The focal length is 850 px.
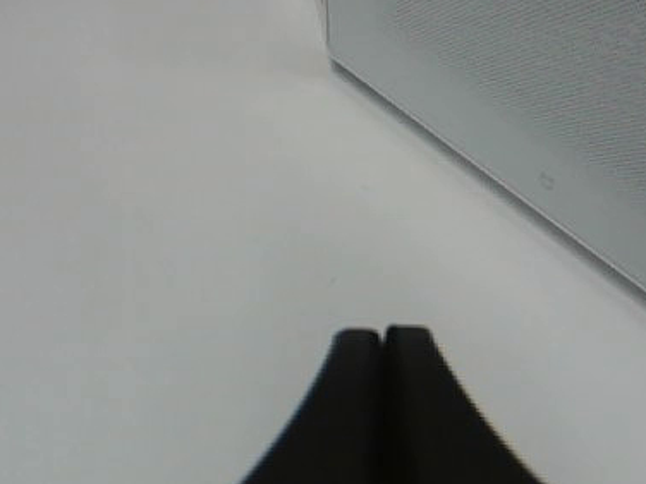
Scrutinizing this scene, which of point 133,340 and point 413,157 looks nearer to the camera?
point 133,340

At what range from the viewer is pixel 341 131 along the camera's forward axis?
494 millimetres

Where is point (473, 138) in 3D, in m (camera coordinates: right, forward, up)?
(0.082, 0.458, 0.057)

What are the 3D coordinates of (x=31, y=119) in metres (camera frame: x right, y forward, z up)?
(-0.170, 0.509, 0.073)

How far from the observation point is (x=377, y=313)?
0.418 metres

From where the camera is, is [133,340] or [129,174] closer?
[133,340]

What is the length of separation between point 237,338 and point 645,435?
0.189m

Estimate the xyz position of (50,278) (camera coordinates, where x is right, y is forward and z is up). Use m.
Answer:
(-0.135, 0.439, -0.018)

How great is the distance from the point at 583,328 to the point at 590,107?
0.109 metres

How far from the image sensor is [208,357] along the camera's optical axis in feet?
1.338

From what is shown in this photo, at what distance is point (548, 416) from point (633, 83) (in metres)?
0.151

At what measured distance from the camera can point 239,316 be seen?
0.421 meters

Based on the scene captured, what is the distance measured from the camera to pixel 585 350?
0.400 metres

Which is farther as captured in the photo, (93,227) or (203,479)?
(93,227)

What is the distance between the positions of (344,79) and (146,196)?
14.2 cm

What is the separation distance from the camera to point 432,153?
0.480 m

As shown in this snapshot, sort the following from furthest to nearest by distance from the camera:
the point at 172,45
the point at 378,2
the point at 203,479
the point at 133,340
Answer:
the point at 172,45
the point at 378,2
the point at 133,340
the point at 203,479

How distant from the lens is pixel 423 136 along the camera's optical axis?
48.9 cm

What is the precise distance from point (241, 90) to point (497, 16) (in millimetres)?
189

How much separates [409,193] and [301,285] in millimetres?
83

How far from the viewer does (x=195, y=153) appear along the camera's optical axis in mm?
487

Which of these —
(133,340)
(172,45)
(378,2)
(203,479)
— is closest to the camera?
(203,479)

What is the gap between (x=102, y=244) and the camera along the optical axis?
45.1cm
